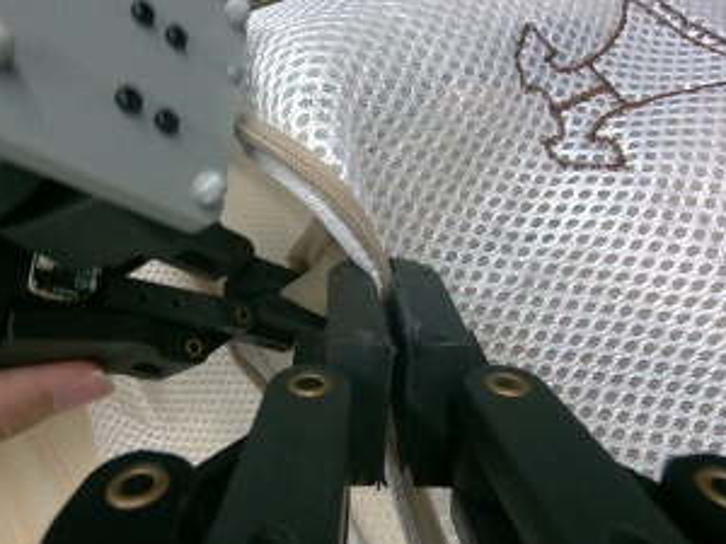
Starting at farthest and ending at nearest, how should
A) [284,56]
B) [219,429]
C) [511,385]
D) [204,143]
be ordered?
[219,429] > [284,56] > [204,143] > [511,385]

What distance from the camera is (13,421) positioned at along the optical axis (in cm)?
12.7

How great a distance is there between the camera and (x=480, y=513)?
7.0cm

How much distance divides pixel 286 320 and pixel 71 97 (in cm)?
10.6

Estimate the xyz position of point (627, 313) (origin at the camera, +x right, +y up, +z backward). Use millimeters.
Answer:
(78, -12, -159)

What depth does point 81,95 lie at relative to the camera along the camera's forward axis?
0.267 ft

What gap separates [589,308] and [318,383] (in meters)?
0.12

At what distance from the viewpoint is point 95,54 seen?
0.279ft

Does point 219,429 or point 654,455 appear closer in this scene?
point 654,455

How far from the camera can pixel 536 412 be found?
2.64 inches

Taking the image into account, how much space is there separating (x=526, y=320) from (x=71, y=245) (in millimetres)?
127

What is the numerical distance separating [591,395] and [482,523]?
98 mm

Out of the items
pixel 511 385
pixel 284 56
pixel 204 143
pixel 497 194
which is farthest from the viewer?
pixel 497 194

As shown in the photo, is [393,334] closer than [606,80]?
Yes

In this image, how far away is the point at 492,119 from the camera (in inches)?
6.97

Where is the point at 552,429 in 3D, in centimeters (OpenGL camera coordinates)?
(2.2, -1.9, -6.4)

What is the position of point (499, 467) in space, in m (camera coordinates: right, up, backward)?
(0.016, -0.023, -0.061)

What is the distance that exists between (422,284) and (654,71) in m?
0.15

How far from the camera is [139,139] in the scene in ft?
0.29

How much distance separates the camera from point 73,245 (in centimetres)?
10.1

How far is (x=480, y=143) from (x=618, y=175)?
0.150 ft

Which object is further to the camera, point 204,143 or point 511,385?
point 204,143

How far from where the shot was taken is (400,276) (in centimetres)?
10.2
